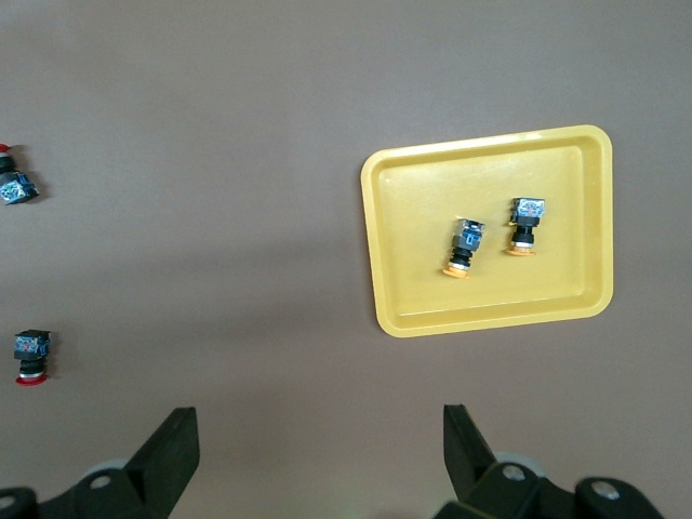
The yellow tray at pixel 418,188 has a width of 33.5 cm.
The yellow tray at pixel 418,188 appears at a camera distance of 59.1 cm.
